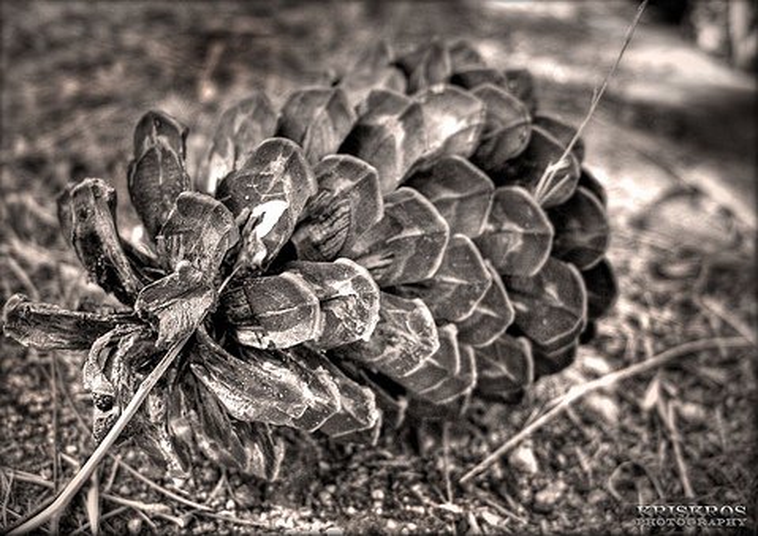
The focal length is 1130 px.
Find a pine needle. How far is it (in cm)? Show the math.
Position in the image: (602, 385)
Edge pixels: (462, 476), (741, 337)
Size in the image = √((741 − 462)² + (476 − 337)²) = 312 px
Physical size ≈ 6.0 cm
Distance from the camera = focal length × physical size / size in the image = 1130 × 6.0 / 312 = 21.7 cm
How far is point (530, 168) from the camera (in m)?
0.200
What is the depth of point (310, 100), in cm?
19.2
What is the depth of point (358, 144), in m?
0.190
